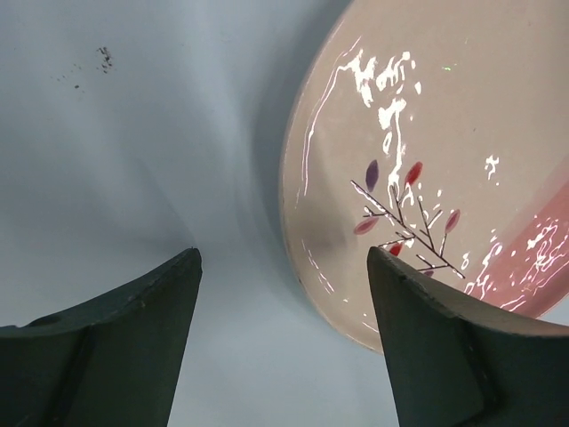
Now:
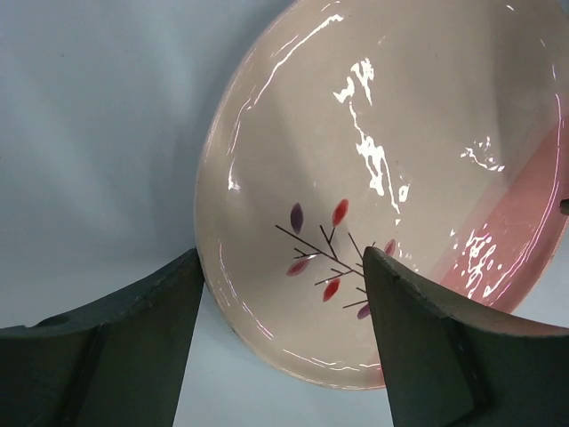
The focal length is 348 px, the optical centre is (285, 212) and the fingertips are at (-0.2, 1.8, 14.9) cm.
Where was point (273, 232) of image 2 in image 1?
[347, 187]
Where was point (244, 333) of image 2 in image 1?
[307, 285]
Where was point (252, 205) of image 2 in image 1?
[332, 158]
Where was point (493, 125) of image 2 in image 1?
out of view
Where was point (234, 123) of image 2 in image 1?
[331, 68]
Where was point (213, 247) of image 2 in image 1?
[292, 193]
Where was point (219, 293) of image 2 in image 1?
[291, 240]
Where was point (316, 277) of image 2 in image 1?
[381, 238]
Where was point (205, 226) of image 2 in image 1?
[288, 172]
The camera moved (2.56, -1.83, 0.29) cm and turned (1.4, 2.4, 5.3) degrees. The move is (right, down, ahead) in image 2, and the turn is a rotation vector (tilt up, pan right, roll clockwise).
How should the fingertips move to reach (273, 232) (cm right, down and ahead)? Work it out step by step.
Same point in image 1: (347, 187)
Lens distortion: small
Corrected for the turn = (347, 187) rotated by (-1.4, -2.4, -5.3) degrees = (330, 191)
Disparity in x = 330 - 273 = 57 px
Pixels from centre = 330 - 285 = 45 px
Depth = (focal length * move right - pixels from centre * move ahead) / disparity = (348 * 2.56 - 45 * 0.29) / 57 = (890.88 - 13.05) / 57 = 877.83 / 57 = 15.4 cm
Right of the camera = (x - centre x) * depth / focal length = (273 - 285) * 15.4 / 348 = -0.5 cm
Down from the camera = (y - centre y) * depth / focal length = (232 - 212) * 15.4 / 348 = 0.9 cm
Offset = (right, down, depth) - fingertips = (-0.5, 0.9, 15.4) - (-0.2, 1.8, 14.9) = (-0.3, -0.9, 0.5) cm
Between the fingers? maybe
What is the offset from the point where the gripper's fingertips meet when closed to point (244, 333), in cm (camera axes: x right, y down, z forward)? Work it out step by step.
Same point in image 1: (307, 285)
Lens distortion: small
Corrected for the turn = (307, 285) rotated by (-1.4, -2.4, -5.3) degrees = (300, 292)
Disparity in x = 300 - 244 = 56 px
Pixels from centre = 300 - 285 = 15 px
Depth = (focal length * move right - pixels from centre * move ahead) / disparity = (348 * 2.56 - 15 * 0.29) / 56 = (890.88 - 4.35) / 56 = 886.53 / 56 = 15.8 cm
Right of the camera = (x - centre x) * depth / focal length = (244 - 285) * 15.8 / 348 = -1.9 cm
Down from the camera = (y - centre y) * depth / focal length = (333 - 212) * 15.8 / 348 = 5.5 cm
Offset = (right, down, depth) - fingertips = (-1.9, 5.5, 15.8) - (-0.2, 1.8, 14.9) = (-1.7, 3.7, 0.9) cm
Between the fingers? no
